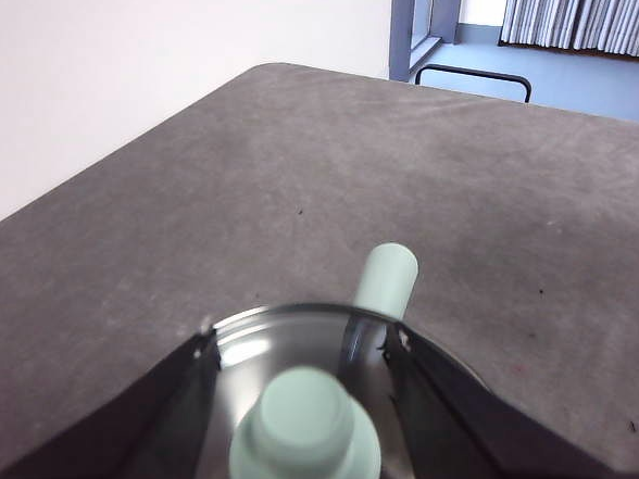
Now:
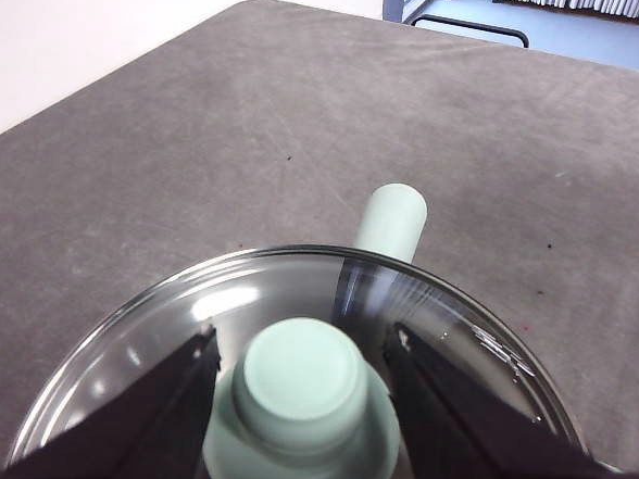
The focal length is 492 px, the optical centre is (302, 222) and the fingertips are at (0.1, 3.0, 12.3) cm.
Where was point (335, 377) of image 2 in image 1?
[331, 415]
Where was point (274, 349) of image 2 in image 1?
[285, 394]
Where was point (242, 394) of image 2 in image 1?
[258, 427]
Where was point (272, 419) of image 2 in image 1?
[281, 446]
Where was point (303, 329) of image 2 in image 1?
[307, 379]
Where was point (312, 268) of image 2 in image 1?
[319, 322]
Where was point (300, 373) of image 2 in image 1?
[305, 412]
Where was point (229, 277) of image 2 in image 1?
[248, 332]
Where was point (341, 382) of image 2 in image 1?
[336, 419]
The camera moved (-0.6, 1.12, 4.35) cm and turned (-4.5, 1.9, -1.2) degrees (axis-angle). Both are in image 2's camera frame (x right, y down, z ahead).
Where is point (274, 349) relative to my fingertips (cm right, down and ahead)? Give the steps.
In image 1: (285, 394)
Lens distortion: small
With the camera's turn undone = (285, 394) rotated by (4.5, -1.9, 1.2) degrees = (266, 351)
Disparity in x = 266 - 274 = -8 px, too small to triangulate
Depth by eye: about 11.4 cm
Right of the camera = (x - centre x) * depth / focal length = (274 - 302) * 11.4 / 492 = -0.6 cm
Down from the camera = (y - centre y) * depth / focal length = (349 - 222) * 11.4 / 492 = 2.9 cm
From the fingertips = (right, down, depth) - fingertips = (-0.6, 2.9, 11.4) - (0.1, 3.0, 12.3) = (-0.7, -0.1, -0.9) cm
Between the fingers? yes
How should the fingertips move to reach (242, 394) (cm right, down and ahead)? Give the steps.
In image 1: (258, 427)
Lens distortion: small, but the shift is too small to rely on once the turn is undone
Depth by eye: about 10.7 cm
Right of the camera = (x - centre x) * depth / focal length = (242 - 302) * 10.7 / 492 = -1.3 cm
Down from the camera = (y - centre y) * depth / focal length = (394 - 222) * 10.7 / 492 = 3.7 cm
From the fingertips = (right, down, depth) - fingertips = (-1.3, 3.7, 10.7) - (0.1, 3.0, 12.3) = (-1.4, 0.7, -1.6) cm
Between the fingers? yes
